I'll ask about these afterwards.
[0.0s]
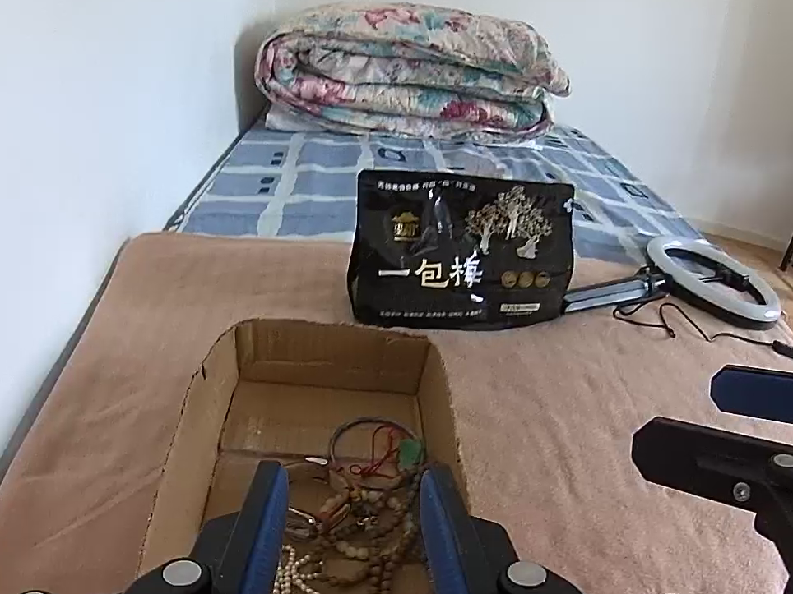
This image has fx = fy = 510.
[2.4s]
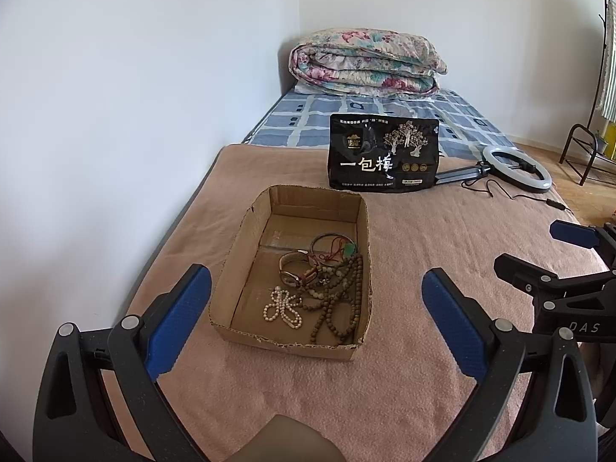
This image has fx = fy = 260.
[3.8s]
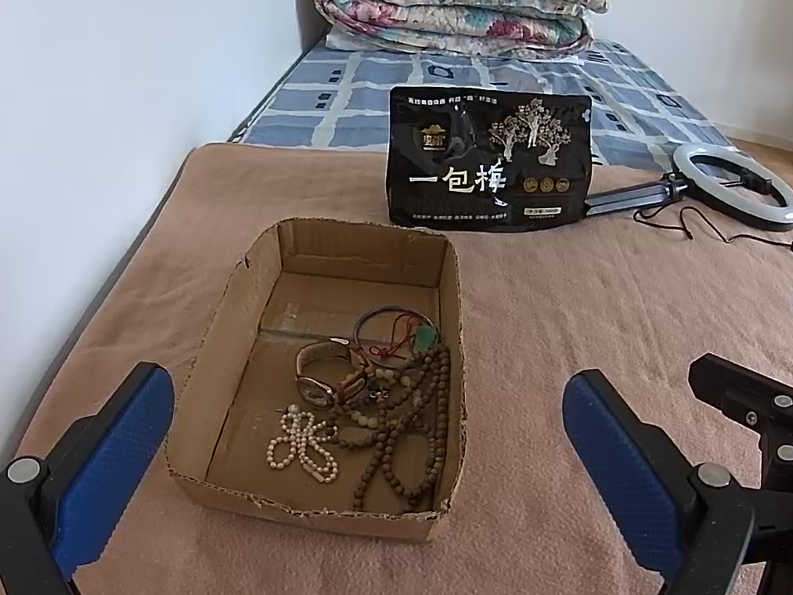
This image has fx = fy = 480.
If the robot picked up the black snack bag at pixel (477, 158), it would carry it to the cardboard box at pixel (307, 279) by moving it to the left in the frame.
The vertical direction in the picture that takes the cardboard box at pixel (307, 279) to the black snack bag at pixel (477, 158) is up.
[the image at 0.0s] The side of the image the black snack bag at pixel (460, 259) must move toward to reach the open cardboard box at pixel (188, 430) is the left.
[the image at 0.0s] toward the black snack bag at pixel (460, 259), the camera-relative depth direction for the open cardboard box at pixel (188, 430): farther
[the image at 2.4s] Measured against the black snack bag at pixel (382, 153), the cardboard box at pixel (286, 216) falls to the left in the image.
